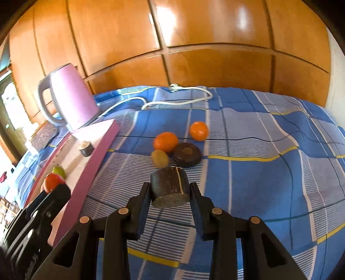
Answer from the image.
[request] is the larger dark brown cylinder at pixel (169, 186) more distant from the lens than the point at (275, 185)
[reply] Nope.
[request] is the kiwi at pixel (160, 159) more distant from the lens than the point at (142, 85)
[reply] Nope.
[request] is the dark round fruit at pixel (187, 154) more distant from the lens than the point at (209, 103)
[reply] Nope.
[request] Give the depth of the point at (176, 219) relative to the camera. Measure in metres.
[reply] 0.139 metres.
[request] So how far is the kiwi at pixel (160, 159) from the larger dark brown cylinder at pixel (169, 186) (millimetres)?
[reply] 93 millimetres.
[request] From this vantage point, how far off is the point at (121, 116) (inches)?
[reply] 13.7 inches.
